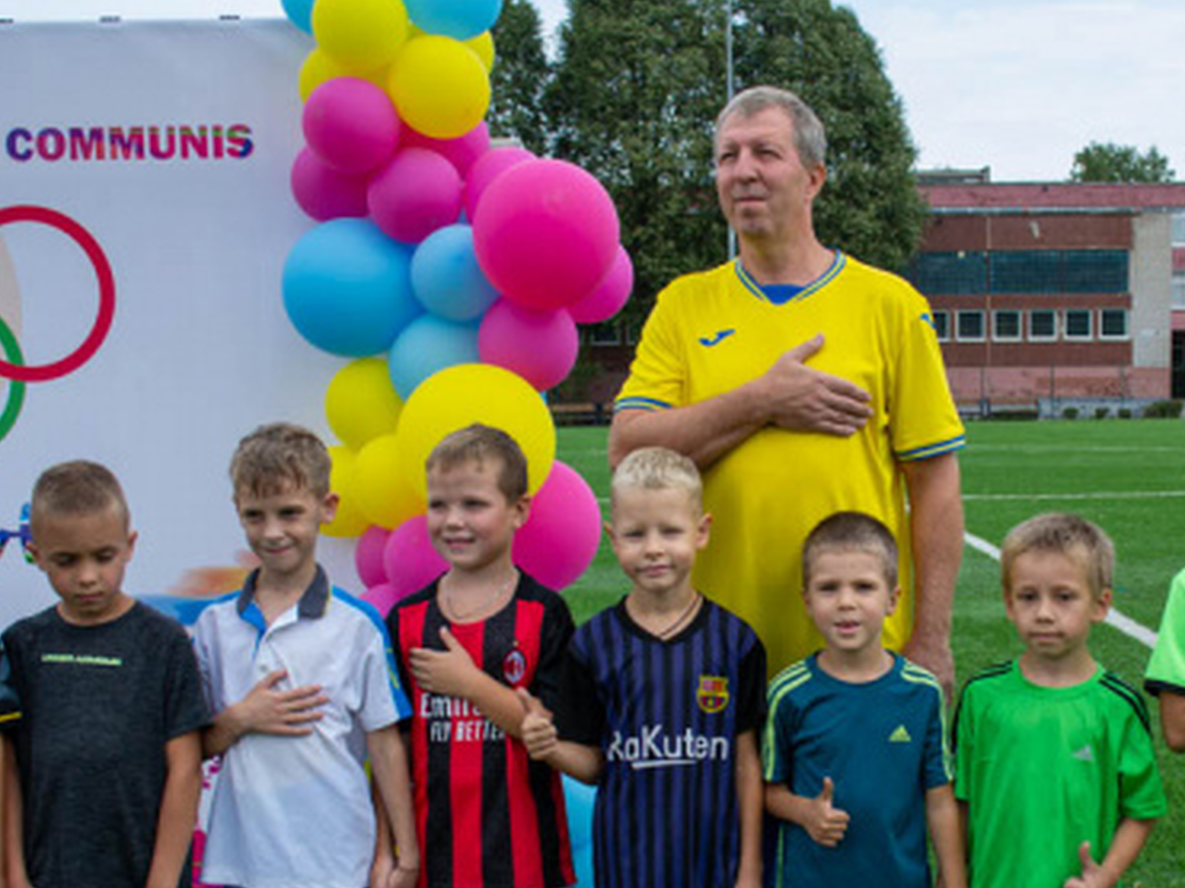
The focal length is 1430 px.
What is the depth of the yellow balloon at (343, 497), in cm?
481.2
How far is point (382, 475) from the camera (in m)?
4.56
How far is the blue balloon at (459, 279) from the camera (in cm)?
462.9
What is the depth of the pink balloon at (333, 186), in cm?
488.7
